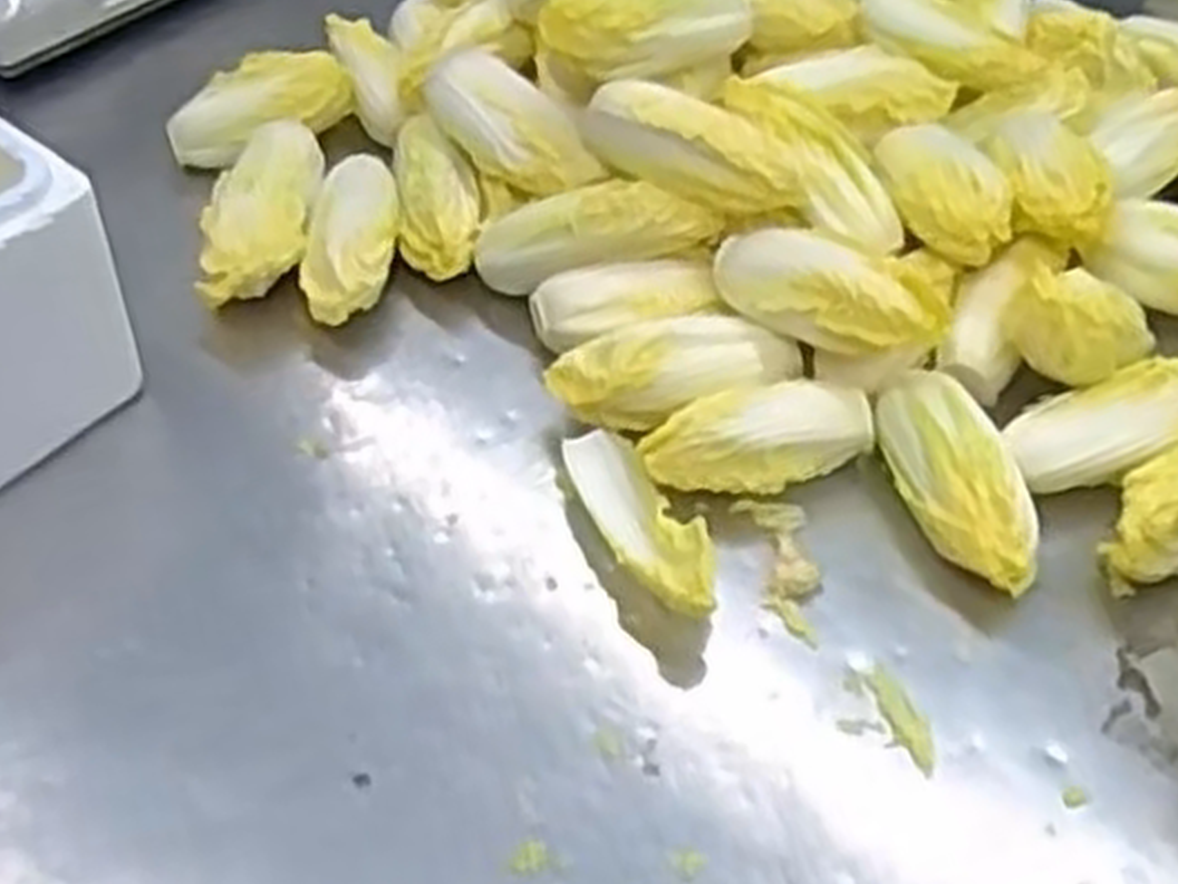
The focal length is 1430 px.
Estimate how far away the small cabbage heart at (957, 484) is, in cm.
67.2
